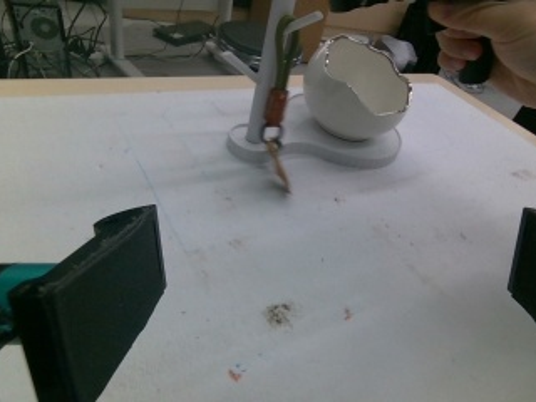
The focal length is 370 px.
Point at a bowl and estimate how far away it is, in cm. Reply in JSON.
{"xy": [355, 99], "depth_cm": 40.4}
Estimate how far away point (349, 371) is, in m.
0.25
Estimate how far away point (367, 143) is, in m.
0.47
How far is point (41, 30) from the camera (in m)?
1.38
